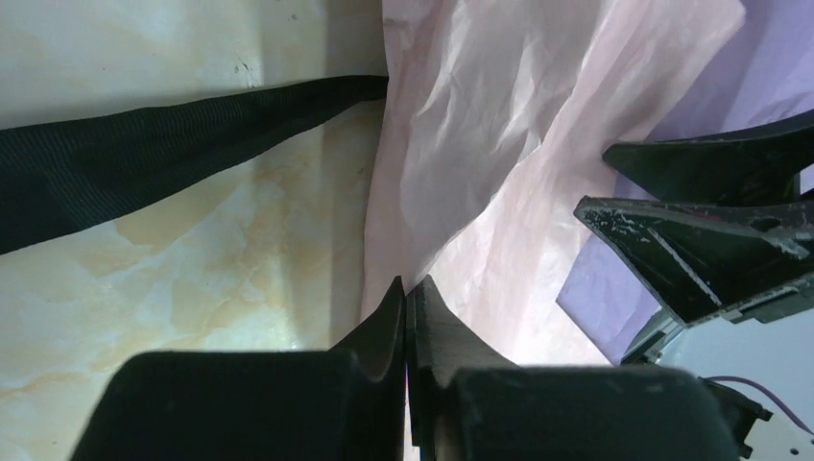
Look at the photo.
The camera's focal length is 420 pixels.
- the pink paper near 533,81 sideways distance from gripper (centimetres): right by 3.7
- distance camera to the pink paper near 533,81 (centimetres): 12.7
